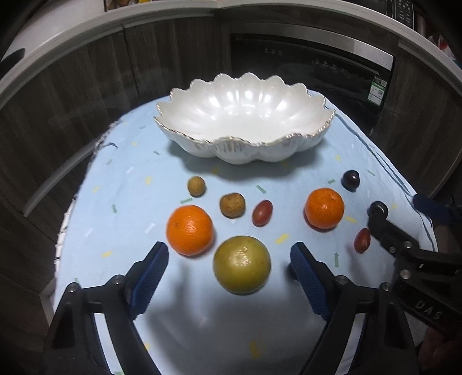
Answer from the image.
Now determine: the yellow-green round fruit or the black oven, which is farther from the camera?
=> the black oven
Would the yellow-green round fruit make it through a 3cm-wide passage? Reply YES or NO.
=> NO
In terms of distance to the camera, which is greater: the cloth-covered table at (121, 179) or the white scalloped bowl?
=> the white scalloped bowl
